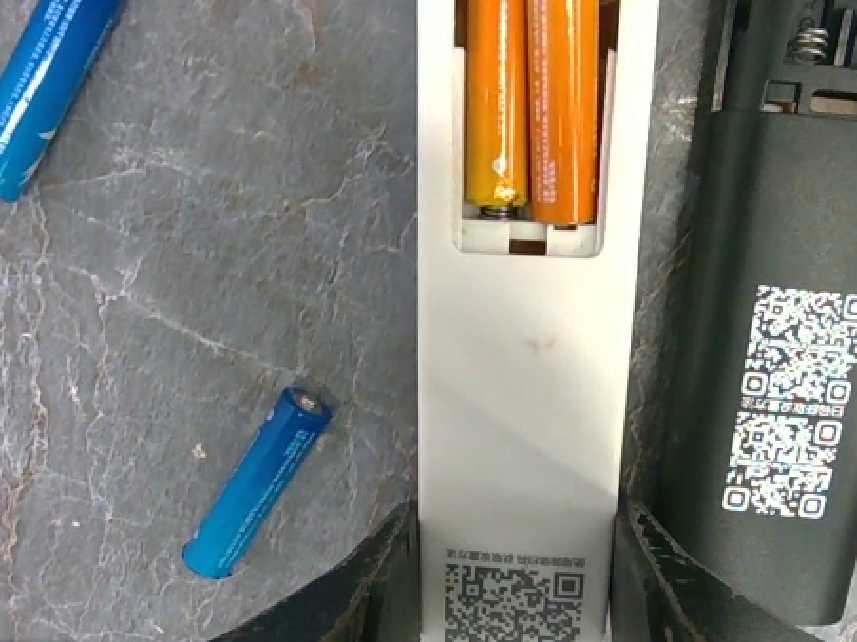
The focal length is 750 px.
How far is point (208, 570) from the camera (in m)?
0.15
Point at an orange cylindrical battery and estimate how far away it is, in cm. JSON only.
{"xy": [565, 162], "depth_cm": 11.3}
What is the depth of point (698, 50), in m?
0.13
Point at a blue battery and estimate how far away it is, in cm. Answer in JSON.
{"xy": [80, 6], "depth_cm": 12.1}
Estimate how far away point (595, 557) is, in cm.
13.2
